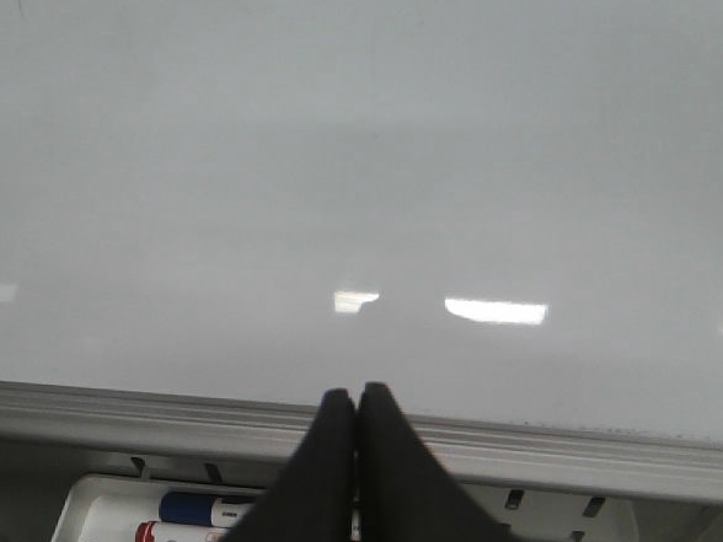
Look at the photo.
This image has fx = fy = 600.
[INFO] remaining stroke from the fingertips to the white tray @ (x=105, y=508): 18 centimetres.
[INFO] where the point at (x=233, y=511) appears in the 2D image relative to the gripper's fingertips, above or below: Below.
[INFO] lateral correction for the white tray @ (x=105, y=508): Left.
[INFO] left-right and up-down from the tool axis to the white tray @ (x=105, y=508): Left 14 centimetres, down 18 centimetres.
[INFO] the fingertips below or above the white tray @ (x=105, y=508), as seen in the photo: Above.
